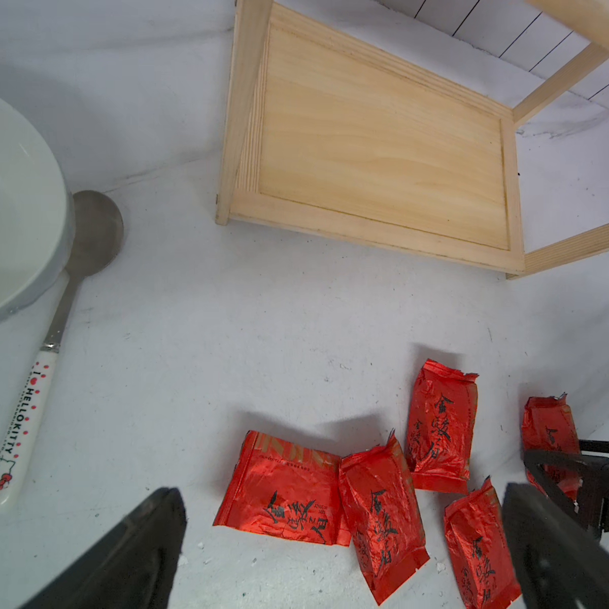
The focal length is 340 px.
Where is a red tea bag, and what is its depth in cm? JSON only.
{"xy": [379, 500], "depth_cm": 23.6}
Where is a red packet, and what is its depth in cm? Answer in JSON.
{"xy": [281, 500], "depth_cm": 22.3}
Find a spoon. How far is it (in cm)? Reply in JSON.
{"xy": [98, 237], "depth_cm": 21.4}
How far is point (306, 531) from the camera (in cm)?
22.7
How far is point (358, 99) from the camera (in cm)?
30.2
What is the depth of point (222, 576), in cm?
22.3
